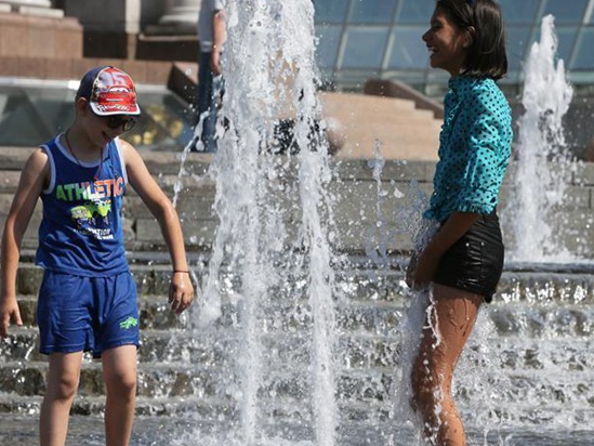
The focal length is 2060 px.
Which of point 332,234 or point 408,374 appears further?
point 332,234

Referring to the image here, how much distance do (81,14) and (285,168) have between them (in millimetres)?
13418

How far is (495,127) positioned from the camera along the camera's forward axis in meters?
6.40

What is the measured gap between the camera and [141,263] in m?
12.5

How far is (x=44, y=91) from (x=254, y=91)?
12.5 m

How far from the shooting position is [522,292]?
12.4 metres

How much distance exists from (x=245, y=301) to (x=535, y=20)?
41.7 meters

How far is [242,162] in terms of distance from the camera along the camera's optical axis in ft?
36.3

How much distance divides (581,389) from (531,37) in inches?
1572

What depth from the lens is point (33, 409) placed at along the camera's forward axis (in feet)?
34.6

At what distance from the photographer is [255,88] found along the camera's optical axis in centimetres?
1106

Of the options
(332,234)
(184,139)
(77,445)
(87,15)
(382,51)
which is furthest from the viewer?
(382,51)

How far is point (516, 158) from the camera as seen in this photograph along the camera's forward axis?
2216cm

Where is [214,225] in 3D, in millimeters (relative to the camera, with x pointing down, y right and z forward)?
(22, -660, 16561)

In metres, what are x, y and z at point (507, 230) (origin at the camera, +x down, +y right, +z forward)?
(0.06, 1.80, 17.65)

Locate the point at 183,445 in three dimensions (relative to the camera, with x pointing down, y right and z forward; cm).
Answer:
(99, -51, 920)

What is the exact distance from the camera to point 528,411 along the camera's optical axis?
418 inches

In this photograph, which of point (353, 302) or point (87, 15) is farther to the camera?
point (87, 15)

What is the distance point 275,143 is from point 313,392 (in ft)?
9.14

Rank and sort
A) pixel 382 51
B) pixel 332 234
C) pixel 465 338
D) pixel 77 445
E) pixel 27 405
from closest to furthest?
pixel 465 338 → pixel 77 445 → pixel 27 405 → pixel 332 234 → pixel 382 51

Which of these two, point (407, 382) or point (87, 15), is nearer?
point (407, 382)

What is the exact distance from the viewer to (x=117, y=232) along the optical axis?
706 cm

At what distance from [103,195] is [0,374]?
405 centimetres
